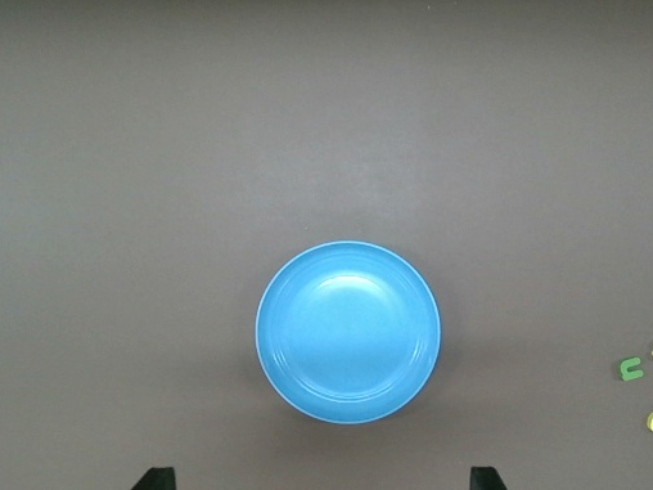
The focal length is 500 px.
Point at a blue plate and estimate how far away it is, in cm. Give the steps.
Pixel: (346, 331)
Opposite edges: (255, 333), (441, 333)
Apparent size = 441 - 255 = 186 px
True size ≈ 19.9 cm
Depth = focal length × true size / apparent size = 500 × 19.9 / 186 = 53.5 cm
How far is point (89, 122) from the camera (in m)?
0.54
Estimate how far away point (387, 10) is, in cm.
53.3
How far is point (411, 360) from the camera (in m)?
0.55
